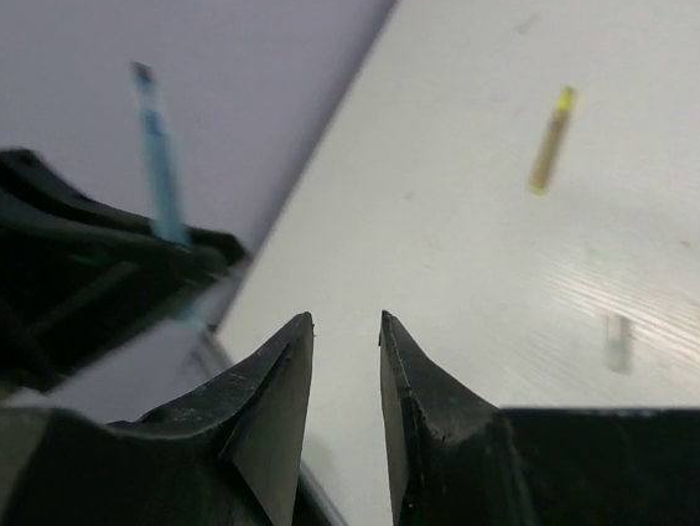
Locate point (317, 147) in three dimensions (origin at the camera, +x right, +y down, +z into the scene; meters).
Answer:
(-0.050, -0.179, 0.756)

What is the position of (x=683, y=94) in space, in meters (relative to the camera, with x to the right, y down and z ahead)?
(0.262, -0.132, 0.374)

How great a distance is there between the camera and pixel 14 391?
19.1 centimetres

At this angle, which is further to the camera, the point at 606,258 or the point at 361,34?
the point at 361,34

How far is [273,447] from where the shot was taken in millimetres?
89

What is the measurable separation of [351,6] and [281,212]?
0.316m

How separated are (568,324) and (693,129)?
17.5 cm

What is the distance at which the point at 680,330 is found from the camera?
0.324 meters

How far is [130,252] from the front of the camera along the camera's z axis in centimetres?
18.8

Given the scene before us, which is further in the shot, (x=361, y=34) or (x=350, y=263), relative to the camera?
(x=361, y=34)

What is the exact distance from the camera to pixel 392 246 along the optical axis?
54.7 cm

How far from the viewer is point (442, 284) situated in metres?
0.479

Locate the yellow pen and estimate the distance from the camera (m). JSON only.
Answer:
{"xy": [550, 140], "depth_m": 0.444}

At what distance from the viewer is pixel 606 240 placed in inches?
14.96

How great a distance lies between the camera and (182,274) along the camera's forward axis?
7.42 inches

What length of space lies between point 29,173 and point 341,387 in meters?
0.382

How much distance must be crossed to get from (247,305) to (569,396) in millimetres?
477

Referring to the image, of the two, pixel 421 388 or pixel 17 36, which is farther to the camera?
pixel 17 36
